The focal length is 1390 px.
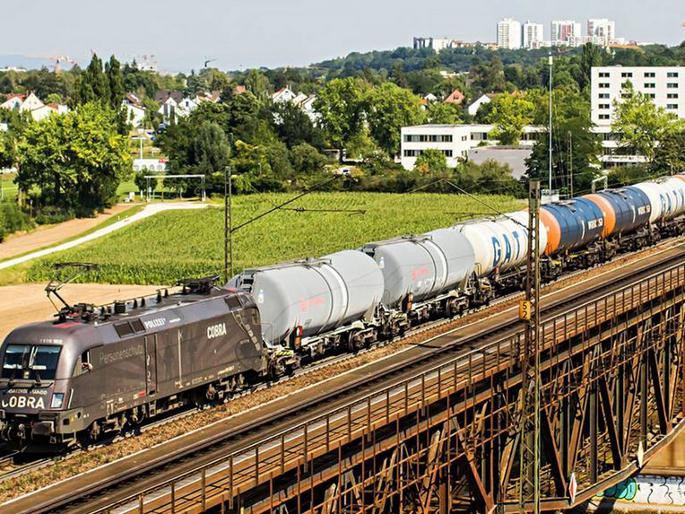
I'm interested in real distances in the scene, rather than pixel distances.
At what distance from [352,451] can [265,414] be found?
21.9 feet

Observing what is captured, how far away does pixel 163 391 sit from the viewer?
36090 mm

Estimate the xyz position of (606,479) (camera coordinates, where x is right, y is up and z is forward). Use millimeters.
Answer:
(8366, -7047, 43664)

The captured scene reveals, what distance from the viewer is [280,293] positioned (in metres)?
41.8

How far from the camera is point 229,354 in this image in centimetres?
3906

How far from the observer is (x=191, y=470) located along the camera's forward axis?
27.5m

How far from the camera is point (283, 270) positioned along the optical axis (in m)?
43.2

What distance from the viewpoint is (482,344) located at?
45306 mm

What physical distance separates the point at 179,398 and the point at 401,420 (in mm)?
8375

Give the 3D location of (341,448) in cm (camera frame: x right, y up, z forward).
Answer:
(-2, -390, 2837)

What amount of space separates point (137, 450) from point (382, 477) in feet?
22.3

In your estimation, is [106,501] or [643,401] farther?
[643,401]

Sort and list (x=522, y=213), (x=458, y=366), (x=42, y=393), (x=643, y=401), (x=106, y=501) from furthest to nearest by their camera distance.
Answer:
(x=522, y=213) → (x=643, y=401) → (x=458, y=366) → (x=42, y=393) → (x=106, y=501)

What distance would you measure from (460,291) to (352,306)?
32.7 feet

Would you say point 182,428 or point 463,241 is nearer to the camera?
point 182,428

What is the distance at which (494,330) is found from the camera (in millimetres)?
48156

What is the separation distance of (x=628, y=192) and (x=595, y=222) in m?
7.62

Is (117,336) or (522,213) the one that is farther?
(522,213)

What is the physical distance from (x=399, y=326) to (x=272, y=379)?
29.8 feet

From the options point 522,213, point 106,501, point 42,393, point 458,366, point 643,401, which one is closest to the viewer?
point 106,501

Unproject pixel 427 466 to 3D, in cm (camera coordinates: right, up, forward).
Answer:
(195, -483, 3187)

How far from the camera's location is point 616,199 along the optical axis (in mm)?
73151

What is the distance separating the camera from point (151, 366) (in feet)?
117
